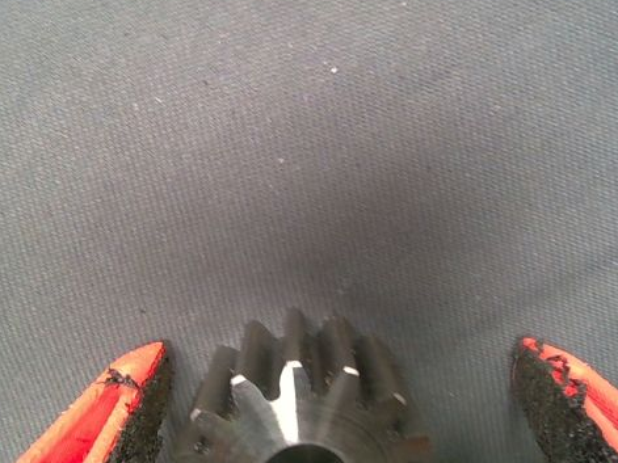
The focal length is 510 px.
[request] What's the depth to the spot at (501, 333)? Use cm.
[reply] Its depth is about 10.1 cm.
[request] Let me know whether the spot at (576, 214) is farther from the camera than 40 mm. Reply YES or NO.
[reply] YES
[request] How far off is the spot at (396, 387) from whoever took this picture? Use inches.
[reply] Looks like 3.2 in.
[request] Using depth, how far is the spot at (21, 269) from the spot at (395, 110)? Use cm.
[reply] 7.7 cm
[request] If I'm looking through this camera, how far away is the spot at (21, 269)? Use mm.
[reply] It's roughly 95 mm from the lens.
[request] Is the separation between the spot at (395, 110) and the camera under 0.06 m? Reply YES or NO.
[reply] NO
